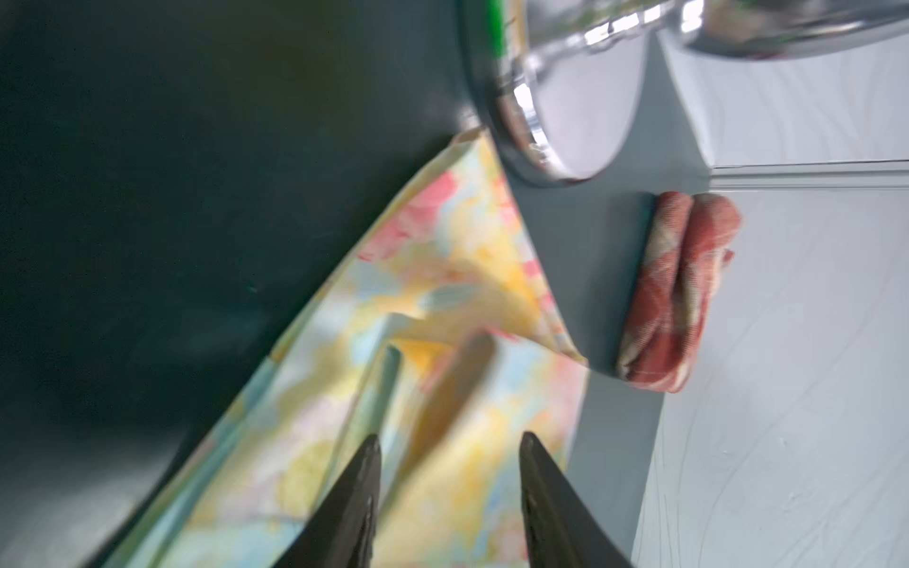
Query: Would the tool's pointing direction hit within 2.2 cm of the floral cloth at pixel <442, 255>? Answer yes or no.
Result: No.
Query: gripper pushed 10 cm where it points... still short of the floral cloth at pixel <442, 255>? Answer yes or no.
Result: No.
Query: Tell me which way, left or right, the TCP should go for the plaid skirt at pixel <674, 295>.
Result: Right.
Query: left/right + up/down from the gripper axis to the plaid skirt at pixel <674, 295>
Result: Right: 22.4 cm, down: 7.1 cm.
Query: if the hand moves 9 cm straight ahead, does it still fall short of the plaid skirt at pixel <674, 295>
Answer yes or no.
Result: Yes.
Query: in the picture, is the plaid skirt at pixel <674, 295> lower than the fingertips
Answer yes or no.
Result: No.
